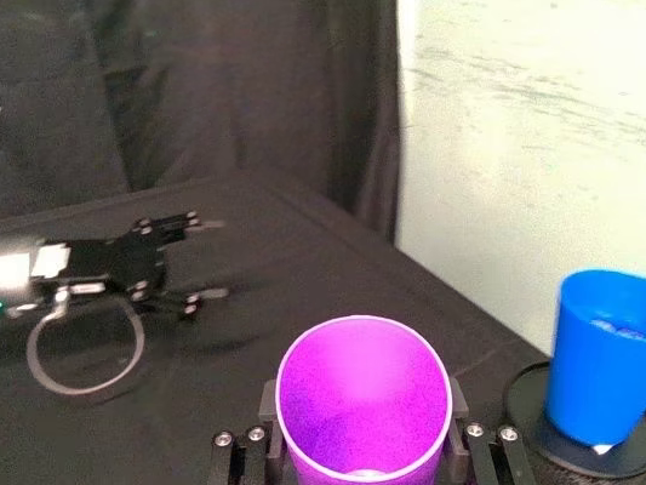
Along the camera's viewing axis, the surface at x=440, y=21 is 0.826 m out.
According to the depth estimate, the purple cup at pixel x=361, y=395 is 0.172 m from the camera.
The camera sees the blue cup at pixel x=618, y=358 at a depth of 0.219 m.
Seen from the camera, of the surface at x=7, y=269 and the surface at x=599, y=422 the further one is the surface at x=7, y=269.
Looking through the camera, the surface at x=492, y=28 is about 0.730 m away.
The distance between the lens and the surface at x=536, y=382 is 0.298 m.
